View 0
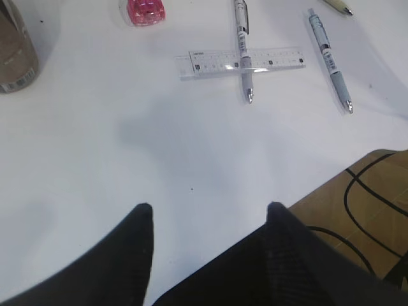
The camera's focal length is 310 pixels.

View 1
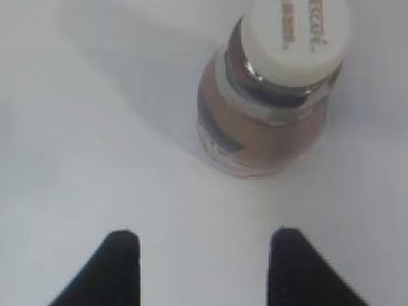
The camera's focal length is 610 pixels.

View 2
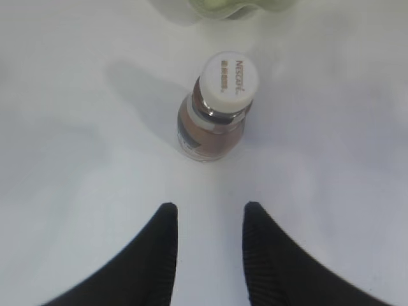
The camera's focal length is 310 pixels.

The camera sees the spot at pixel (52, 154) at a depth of 0.316 m.
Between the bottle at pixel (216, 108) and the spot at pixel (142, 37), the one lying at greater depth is the spot at pixel (142, 37).
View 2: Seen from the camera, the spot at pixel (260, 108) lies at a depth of 0.342 m.
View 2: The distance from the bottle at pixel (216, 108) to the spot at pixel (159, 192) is 0.164 m.
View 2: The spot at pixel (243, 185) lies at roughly 0.325 m from the camera.
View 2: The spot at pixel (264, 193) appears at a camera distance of 0.325 m.
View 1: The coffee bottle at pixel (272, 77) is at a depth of 0.183 m.
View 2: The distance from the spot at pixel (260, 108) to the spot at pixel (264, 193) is 0.092 m.
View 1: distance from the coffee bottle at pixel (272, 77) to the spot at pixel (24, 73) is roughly 0.200 m
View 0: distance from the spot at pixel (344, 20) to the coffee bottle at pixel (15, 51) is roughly 0.408 m
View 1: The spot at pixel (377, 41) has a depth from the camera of 0.345 m.
